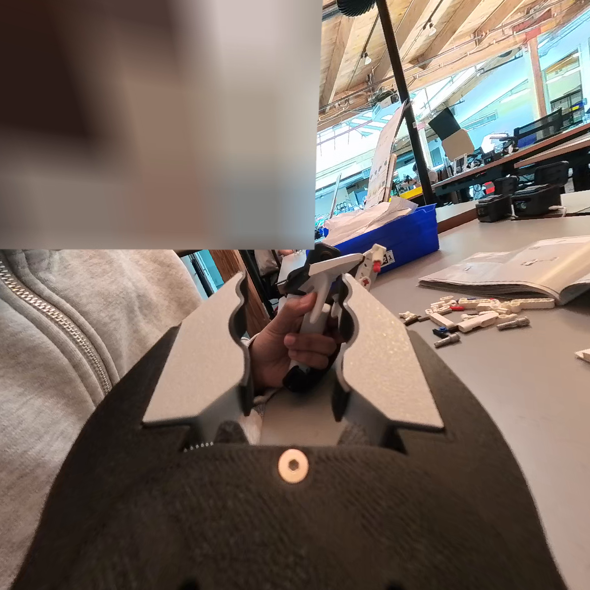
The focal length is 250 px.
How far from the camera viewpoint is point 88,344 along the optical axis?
0.167 metres

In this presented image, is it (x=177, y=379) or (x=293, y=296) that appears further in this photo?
(x=293, y=296)

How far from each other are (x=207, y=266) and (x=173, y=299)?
3.939 metres

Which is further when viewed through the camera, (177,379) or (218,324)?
(218,324)

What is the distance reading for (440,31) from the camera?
476.1cm

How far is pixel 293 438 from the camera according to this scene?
0.698ft

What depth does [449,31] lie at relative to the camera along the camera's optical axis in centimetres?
460.7

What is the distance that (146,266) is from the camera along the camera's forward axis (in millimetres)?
265

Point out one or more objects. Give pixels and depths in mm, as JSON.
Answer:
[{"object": "beam", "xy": [367, 271], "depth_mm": 190}, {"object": "blue bin", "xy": [399, 236], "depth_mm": 547}, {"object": "open instruction booklet", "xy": [510, 271], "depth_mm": 296}]

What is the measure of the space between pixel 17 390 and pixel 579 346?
0.367m

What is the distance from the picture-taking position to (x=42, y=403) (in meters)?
0.138

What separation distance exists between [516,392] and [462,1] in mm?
7021

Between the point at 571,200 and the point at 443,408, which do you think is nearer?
the point at 443,408

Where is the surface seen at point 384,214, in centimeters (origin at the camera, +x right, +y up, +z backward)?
(19.7, 17.6, -54.5)

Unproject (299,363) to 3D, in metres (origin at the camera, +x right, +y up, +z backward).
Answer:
(0.004, -0.071, -0.257)

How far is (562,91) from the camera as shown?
482.3 centimetres

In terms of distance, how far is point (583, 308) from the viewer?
0.224 m

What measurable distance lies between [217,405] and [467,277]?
1.269ft
